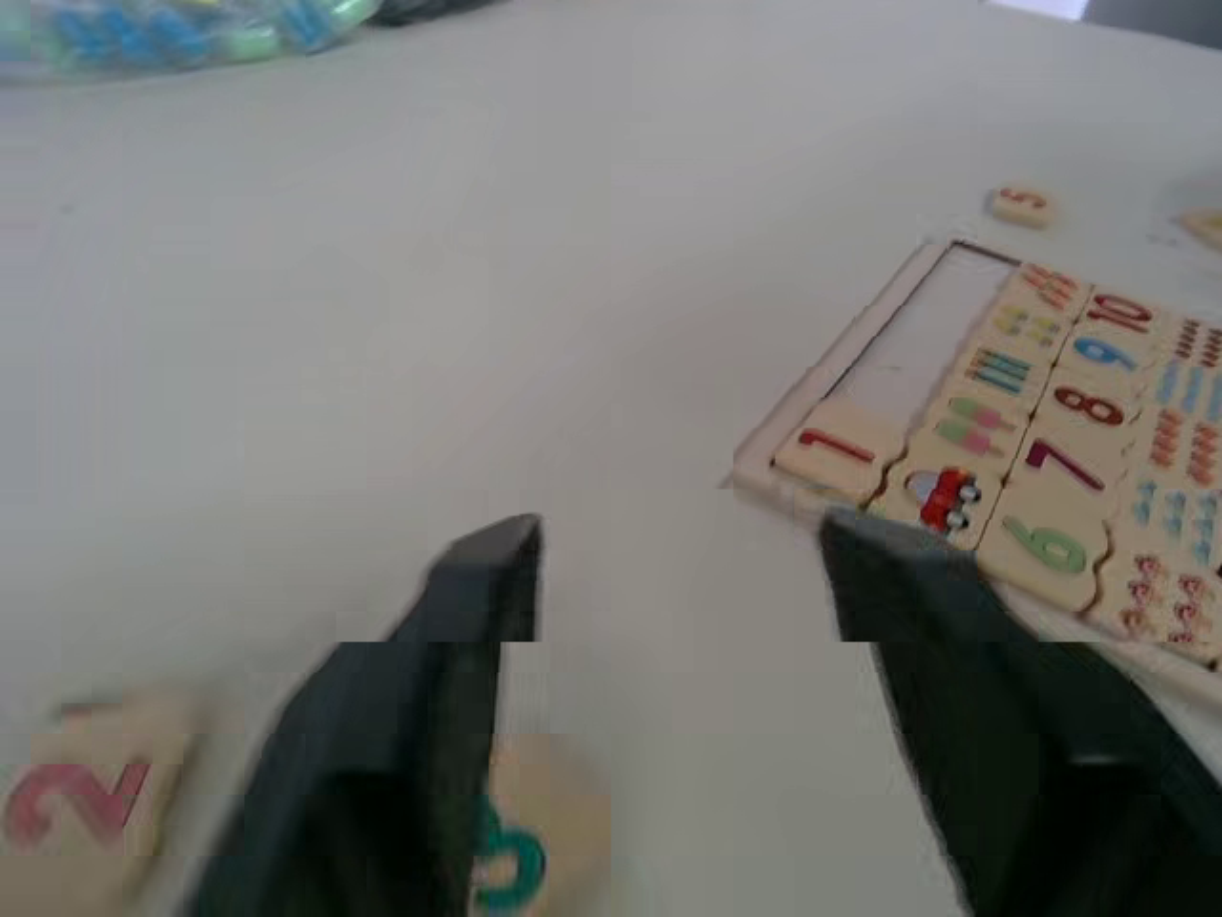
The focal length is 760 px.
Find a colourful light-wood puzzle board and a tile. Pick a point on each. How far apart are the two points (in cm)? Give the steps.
Colourful light-wood puzzle board: pixel (1016, 409), depth ~ 23.0 cm
Tile: pixel (842, 449), depth ~ 21.2 cm
Difference in the image plane ~ 6.1 cm
Depth difference = 23.0 - 21.2 = 1.8 cm
Total distance = sqrt(difference in the image plane**2 + depth difference**2) = sqrt(6.1**2 + 1.8**2) = 6.4 cm
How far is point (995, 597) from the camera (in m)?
0.074
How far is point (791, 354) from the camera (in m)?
0.251
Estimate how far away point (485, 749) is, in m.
0.077
